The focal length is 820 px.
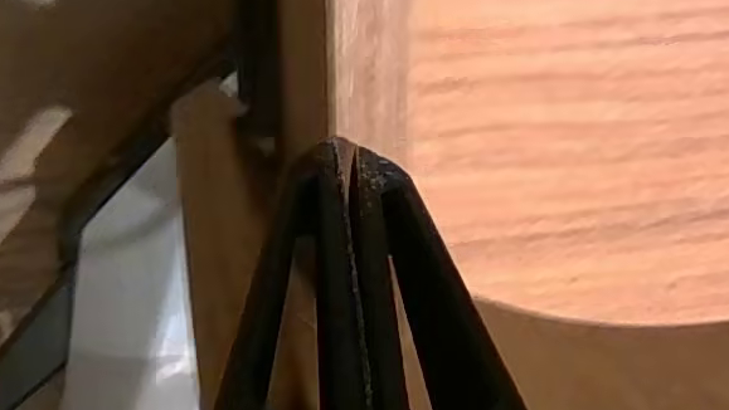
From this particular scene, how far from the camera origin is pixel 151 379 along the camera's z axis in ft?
1.63

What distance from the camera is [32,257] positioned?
734 mm

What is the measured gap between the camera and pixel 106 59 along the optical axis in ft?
2.25

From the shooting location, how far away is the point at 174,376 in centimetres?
50.0

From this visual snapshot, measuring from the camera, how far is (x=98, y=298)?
0.48 metres

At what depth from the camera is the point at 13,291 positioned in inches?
29.20

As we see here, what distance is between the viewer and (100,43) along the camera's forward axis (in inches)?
26.75

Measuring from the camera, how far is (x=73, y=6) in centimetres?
66.4
